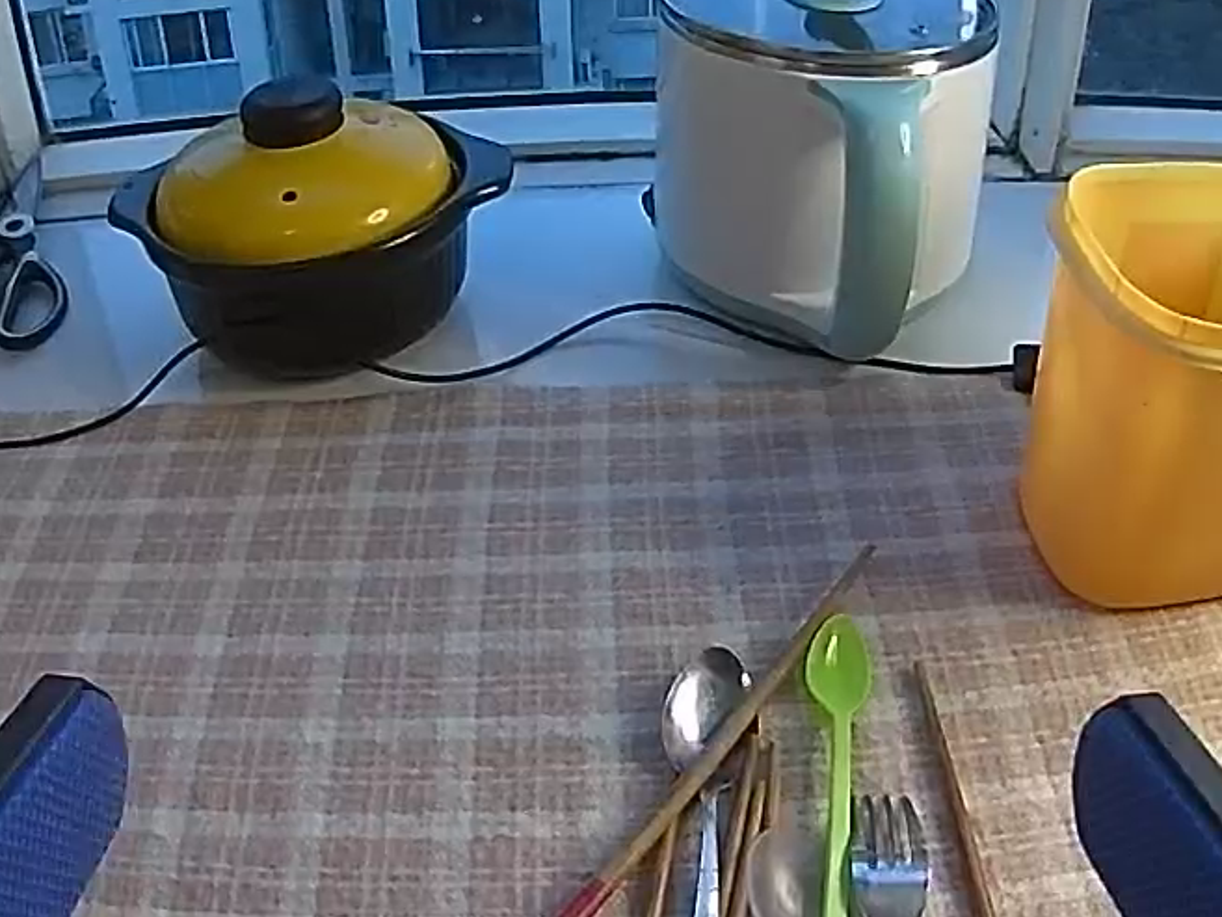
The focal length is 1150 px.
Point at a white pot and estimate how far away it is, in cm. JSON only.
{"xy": [826, 80], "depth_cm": 46.1}
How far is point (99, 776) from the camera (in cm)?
9.9
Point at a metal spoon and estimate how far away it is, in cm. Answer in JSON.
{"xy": [713, 685], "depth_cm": 37.7}
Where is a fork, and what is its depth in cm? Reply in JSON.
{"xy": [888, 836], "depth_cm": 33.3}
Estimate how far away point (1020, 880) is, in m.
0.320
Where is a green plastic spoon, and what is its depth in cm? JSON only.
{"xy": [837, 668], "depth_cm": 38.5}
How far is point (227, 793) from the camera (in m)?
0.356
